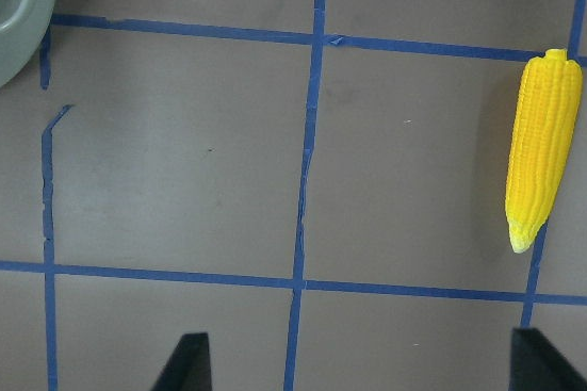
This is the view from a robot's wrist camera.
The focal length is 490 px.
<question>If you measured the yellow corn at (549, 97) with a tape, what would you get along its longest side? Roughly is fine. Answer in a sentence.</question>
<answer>Lengthwise, the yellow corn at (549, 97) comes in at around 19cm.</answer>
